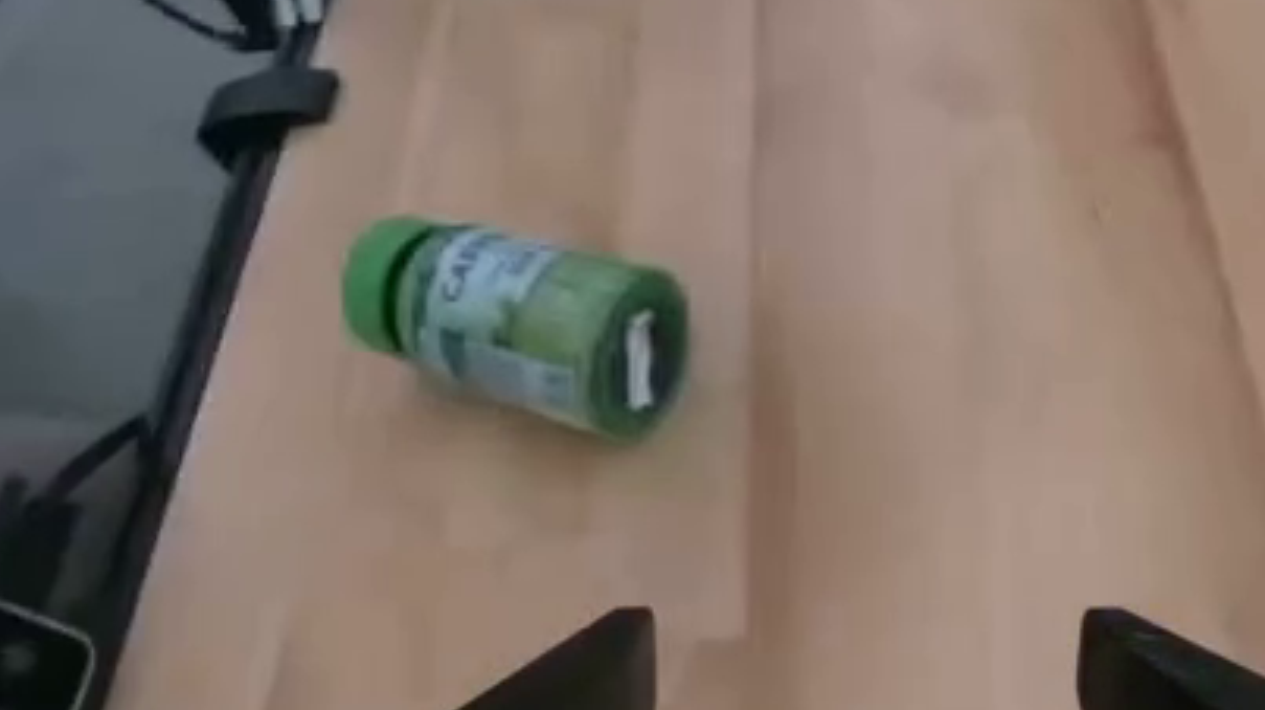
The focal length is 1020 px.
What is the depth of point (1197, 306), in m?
0.286
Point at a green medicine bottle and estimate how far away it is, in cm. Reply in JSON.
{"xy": [544, 325], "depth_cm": 26.9}
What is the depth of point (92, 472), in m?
0.323
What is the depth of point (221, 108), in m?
0.417
